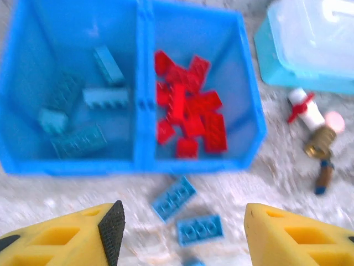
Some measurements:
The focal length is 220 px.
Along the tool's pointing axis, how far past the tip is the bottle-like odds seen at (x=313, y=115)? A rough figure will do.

319 mm

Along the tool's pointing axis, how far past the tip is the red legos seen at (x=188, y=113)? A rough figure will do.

267 mm

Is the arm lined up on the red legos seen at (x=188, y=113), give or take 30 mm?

No

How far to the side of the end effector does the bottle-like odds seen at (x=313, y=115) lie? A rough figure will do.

Right 250 mm

